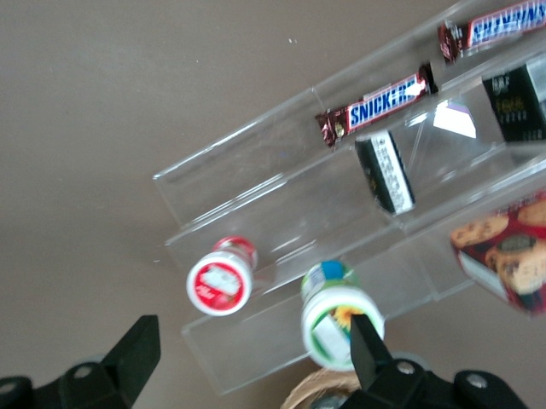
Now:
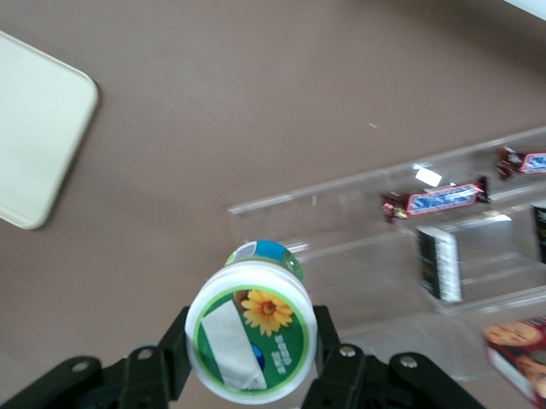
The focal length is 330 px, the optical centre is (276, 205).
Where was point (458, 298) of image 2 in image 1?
[412, 205]
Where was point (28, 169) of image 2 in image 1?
out of view
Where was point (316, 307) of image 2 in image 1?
on the gripper
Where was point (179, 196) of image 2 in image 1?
[96, 176]
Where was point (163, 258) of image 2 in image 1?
[99, 249]
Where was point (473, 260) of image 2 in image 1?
[436, 165]
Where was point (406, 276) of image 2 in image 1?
[367, 202]
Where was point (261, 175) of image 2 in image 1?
[179, 129]
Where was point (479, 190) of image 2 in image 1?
[424, 81]
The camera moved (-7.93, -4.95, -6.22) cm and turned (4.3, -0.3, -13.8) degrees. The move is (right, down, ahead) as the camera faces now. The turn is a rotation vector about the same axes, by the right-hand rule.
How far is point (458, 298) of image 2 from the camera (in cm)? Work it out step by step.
Same point in image 1: (412, 205)
Lens distortion: small
With the camera's turn undone = (412, 205) rotated by (-4.3, 0.3, 13.8) degrees = (408, 263)
Parallax in x = 408 - 458 = -50 px
Pixels from centre = 408 - 276 = 132 px
Depth = (focal length * move right - pixels from centre * move ahead) / parallax = (330 * (-7.93) - 132 * (-6.22)) / (-50) = (-2616.9 - (-821.04)) / (-50) = -1795.86 / (-50) = 35.9 cm
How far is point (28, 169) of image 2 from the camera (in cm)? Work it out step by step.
Same point in image 1: out of view, so can't triangulate
Depth by eye: about 52.3 cm
